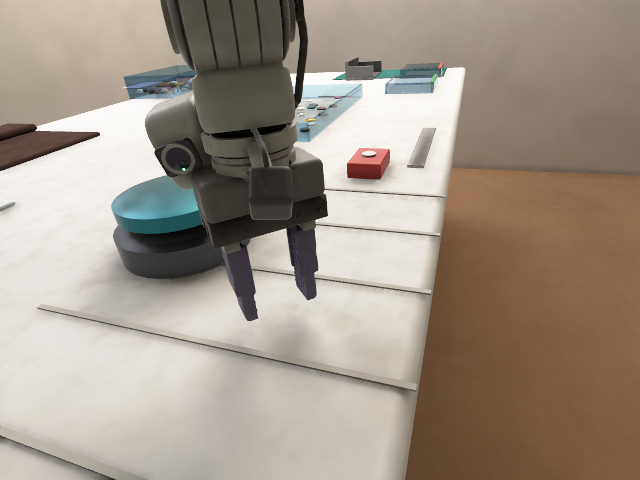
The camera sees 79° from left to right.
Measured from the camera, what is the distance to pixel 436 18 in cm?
226.9

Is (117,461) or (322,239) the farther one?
(322,239)

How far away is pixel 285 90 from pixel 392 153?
0.56m

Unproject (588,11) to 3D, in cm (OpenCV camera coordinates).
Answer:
(140.3, -119.4, 203.7)

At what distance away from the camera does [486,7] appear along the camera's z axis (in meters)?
2.17

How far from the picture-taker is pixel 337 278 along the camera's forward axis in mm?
424

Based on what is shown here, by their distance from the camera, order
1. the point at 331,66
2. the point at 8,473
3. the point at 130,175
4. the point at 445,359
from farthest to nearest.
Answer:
the point at 331,66
the point at 445,359
the point at 130,175
the point at 8,473

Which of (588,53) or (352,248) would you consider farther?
(588,53)

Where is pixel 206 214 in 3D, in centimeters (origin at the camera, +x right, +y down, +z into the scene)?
(-8.1, -1.8, 27.7)

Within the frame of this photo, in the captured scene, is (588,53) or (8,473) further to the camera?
(588,53)

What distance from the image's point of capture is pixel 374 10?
92.55 inches

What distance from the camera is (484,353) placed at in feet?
4.08

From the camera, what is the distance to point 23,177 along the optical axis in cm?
83.1

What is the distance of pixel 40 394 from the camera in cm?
32.0

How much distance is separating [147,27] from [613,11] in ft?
8.40

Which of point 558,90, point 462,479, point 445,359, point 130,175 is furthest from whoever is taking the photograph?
point 558,90

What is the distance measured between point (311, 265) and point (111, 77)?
2.29 meters

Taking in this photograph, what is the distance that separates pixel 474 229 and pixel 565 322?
683 millimetres

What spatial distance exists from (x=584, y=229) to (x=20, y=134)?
88.89 inches

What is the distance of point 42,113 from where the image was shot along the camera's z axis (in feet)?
5.89

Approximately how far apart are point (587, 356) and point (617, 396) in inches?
5.73

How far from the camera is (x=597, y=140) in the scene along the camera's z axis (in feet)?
7.58

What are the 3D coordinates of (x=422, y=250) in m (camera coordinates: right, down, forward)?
(0.122, 0.013, 0.466)
